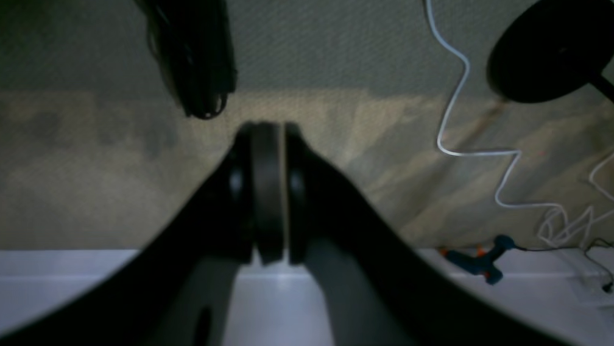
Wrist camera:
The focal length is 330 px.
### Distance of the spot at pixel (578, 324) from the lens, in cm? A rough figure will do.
The depth is 103 centimeters.

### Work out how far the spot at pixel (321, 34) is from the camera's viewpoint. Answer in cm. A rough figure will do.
I'd say 58 centimeters.

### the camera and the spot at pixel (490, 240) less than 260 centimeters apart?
Yes

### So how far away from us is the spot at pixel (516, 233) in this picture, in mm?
About 1075 millimeters from the camera.

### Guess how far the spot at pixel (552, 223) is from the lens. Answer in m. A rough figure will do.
That's 1.05 meters.

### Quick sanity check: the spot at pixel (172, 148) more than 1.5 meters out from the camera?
No

